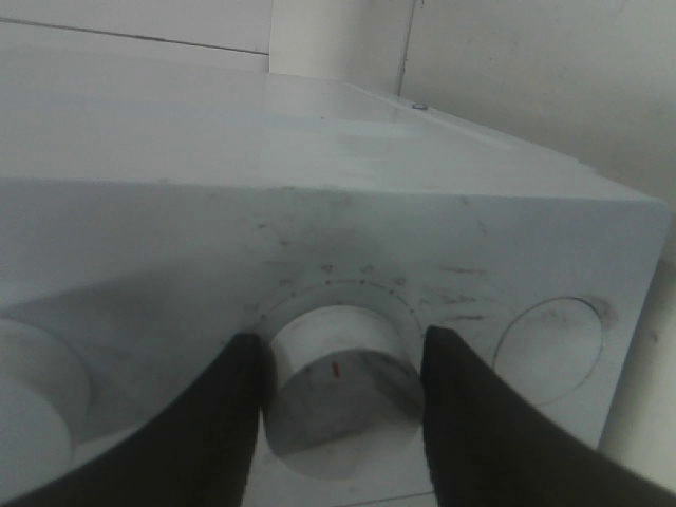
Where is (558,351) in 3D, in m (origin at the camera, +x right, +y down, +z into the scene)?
(0.062, 0.033, 0.150)

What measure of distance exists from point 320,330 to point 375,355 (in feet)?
0.04

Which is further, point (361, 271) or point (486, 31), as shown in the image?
point (486, 31)

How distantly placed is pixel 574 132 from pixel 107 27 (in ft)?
2.51

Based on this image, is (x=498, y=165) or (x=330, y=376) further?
(x=498, y=165)

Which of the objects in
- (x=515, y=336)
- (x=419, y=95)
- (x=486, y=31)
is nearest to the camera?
(x=515, y=336)

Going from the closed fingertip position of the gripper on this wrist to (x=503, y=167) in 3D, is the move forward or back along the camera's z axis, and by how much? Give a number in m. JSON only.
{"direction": "forward", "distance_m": 0.038}

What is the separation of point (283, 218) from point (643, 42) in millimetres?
145

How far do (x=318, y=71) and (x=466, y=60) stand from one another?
13.44 inches

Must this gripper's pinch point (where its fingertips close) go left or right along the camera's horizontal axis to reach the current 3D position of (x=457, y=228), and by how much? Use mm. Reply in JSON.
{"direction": "right", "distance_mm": 29}

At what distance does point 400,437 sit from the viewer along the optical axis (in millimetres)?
113

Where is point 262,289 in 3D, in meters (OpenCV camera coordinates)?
(-0.017, 0.013, 0.119)

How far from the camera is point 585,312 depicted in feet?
0.48

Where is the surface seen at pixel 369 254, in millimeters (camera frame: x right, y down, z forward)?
(7, 5, 123)

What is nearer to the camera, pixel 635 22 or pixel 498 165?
pixel 498 165

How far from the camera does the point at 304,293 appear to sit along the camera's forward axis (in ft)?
0.40

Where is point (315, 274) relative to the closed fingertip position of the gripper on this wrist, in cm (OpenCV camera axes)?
(-0.5, -2.2, 0.1)

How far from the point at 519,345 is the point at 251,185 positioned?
0.283 feet

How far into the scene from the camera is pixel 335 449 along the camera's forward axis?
111 mm

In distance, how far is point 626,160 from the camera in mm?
184

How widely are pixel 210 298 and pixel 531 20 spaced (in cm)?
20.0

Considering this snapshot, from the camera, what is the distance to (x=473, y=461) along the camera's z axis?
83 mm

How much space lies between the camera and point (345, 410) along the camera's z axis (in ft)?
0.36

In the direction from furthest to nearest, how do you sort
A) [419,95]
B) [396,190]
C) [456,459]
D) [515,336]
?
[419,95], [515,336], [396,190], [456,459]

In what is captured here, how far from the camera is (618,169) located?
188 millimetres

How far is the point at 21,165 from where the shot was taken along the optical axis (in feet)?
0.34

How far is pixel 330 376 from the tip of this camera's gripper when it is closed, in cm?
1.4
